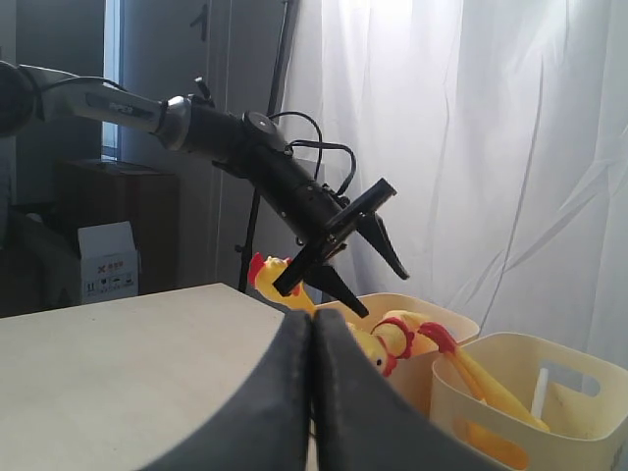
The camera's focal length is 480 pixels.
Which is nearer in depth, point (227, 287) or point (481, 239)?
point (481, 239)
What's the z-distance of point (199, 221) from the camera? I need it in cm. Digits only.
196
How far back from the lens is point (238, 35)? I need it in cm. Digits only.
169
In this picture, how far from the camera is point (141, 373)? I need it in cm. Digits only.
74
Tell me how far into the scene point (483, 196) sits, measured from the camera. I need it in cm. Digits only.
88
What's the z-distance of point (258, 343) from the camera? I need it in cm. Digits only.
88
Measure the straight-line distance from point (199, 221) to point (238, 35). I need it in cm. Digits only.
73
